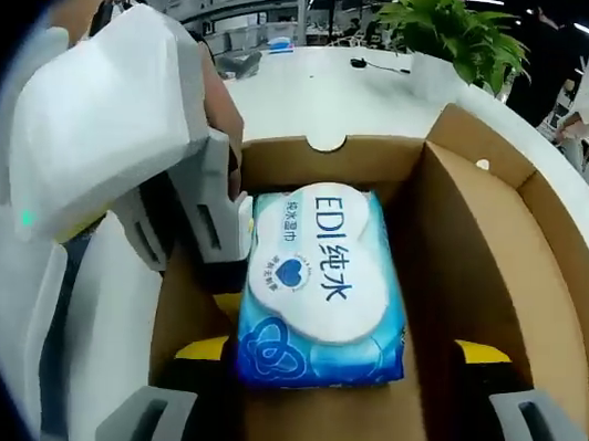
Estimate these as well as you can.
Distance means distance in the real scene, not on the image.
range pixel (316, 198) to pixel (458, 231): 3.7 inches
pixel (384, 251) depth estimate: 5.3 inches
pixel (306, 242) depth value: 5.3 inches
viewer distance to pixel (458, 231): 4.4 inches
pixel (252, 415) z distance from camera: 4.6 inches
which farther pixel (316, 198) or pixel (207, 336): pixel (316, 198)
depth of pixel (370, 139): 6.0 inches
